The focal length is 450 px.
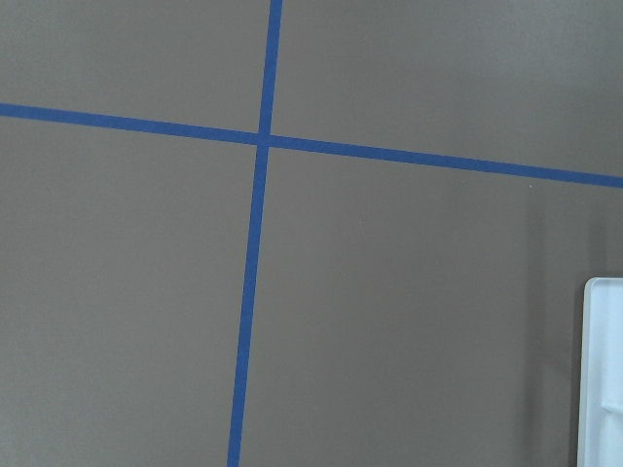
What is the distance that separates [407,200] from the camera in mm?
396

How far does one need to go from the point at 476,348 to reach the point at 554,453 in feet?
0.411

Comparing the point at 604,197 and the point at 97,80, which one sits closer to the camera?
the point at 97,80

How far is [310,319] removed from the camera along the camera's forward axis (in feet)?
1.263

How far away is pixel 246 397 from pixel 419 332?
158mm

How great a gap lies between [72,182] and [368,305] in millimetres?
263

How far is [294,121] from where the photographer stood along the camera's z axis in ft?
1.258

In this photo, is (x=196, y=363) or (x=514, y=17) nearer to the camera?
(x=196, y=363)

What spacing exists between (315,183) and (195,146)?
0.104m

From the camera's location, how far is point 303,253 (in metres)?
0.384

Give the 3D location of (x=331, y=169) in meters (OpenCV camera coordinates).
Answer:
(0.017, -0.057, 0.387)

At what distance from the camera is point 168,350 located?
370 millimetres

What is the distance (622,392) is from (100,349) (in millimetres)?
466

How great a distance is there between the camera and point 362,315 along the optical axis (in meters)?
0.391

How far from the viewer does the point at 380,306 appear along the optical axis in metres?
0.393

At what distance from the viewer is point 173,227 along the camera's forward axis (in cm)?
37.1

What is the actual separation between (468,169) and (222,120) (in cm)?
21.9

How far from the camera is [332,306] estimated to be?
38.7 cm

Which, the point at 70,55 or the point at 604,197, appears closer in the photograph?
the point at 70,55

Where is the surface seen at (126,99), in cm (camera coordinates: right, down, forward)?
(-15.0, -11.1, 36.6)

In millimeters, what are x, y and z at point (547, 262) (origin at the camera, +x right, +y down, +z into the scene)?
(215, 24, 413)
